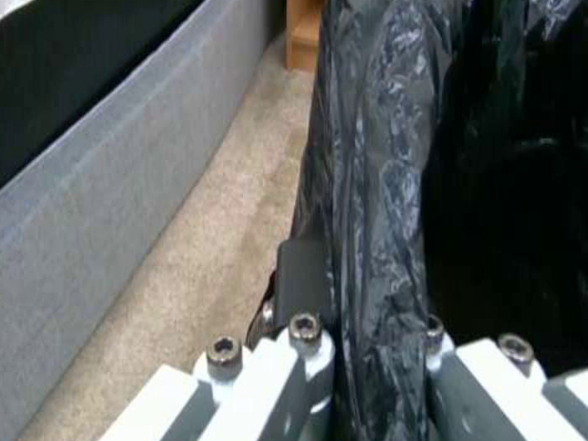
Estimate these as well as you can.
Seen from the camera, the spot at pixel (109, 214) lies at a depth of 50.4 centimetres.
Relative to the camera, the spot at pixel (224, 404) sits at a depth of 7.6 centimetres.
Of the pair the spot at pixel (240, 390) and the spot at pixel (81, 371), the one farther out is the spot at pixel (81, 371).
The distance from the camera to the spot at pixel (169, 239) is 63.4 centimetres.
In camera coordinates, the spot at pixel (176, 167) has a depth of 63.1 centimetres.
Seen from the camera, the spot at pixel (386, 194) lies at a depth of 9.9 centimetres.
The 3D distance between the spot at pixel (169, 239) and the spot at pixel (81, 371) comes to 19.6 centimetres.
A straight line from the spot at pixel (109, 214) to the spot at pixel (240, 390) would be 47.9 centimetres long.
